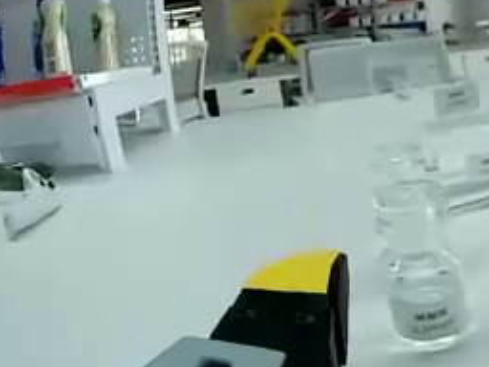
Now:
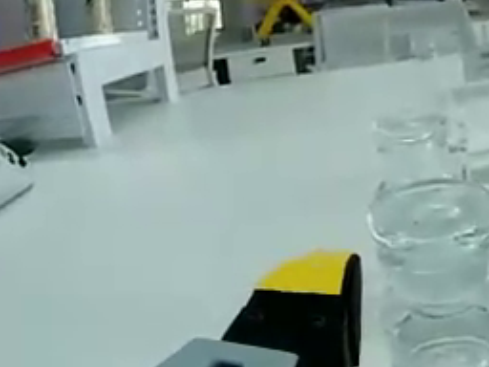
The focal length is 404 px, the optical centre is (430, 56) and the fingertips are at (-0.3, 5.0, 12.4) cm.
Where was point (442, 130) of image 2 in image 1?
[416, 155]
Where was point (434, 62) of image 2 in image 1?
[410, 99]
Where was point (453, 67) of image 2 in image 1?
[426, 104]
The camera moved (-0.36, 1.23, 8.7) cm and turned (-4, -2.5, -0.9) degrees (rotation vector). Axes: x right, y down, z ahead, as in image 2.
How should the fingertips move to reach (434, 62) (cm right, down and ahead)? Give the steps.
Same point in image 1: (410, 99)
Lens distortion: small
With the camera's turn undone = (410, 99) rotated by (4, 2.5, 0.9) degrees = (427, 70)
Parallax in y = 70 - 62 = 8 px, too small to triangulate
Depth by eye: about 33.9 cm
Right of the camera = (x - centre x) * depth / focal length = (434 - 430) * 33.9 / 404 = 0.3 cm
Down from the camera = (y - centre y) * depth / focal length = (62 - 56) * 33.9 / 404 = 0.5 cm
From the fingertips = (right, down, depth) - fingertips = (0.3, 0.5, 33.9) - (-0.3, 5.0, 12.4) = (0.6, -4.5, 21.5) cm
Between the fingers? no
